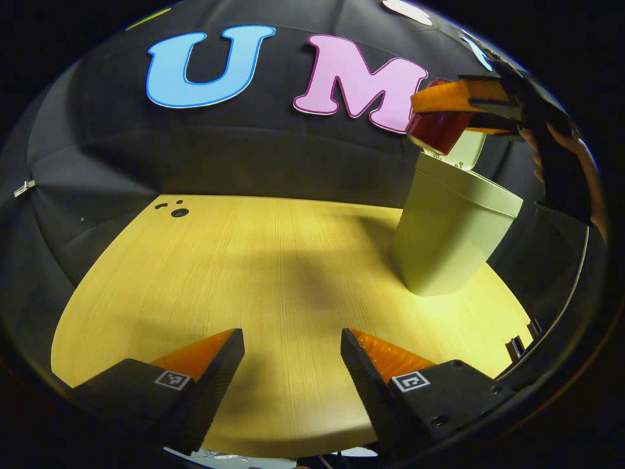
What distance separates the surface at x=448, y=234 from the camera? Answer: 0.310 m
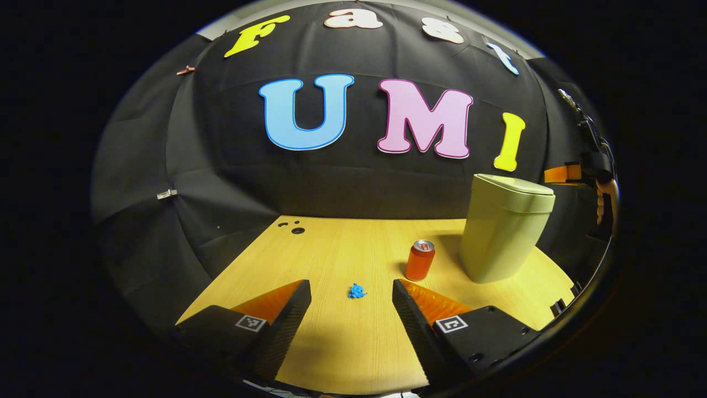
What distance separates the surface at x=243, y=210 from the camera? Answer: 0.687 m
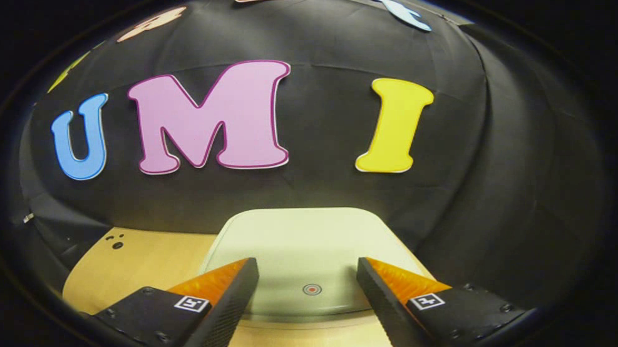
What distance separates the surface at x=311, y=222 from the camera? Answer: 0.243 m
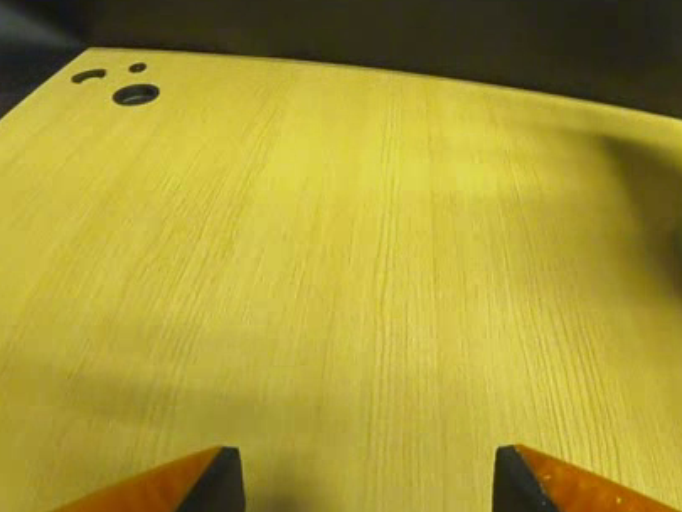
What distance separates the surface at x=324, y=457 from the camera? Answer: 0.283 m
